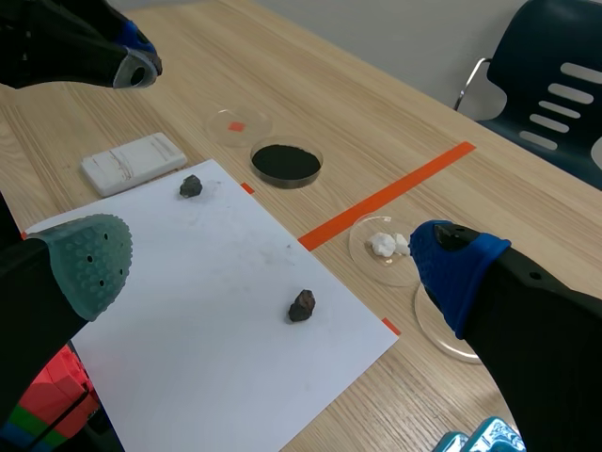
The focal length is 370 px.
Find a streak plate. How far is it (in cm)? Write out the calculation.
Pixel: (133, 163)
Edges: (88, 179), (178, 148)
Apparent size = √((178 - 88)² + (179 - 148)²) = 95 px
Actual size ≈ 10.4 cm
Distance = focal length × actual size / apparent size = 370 × 10.4 / 95 = 40.5 cm
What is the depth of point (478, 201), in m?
0.455
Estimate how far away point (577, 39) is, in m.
0.902
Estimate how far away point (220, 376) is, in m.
0.287
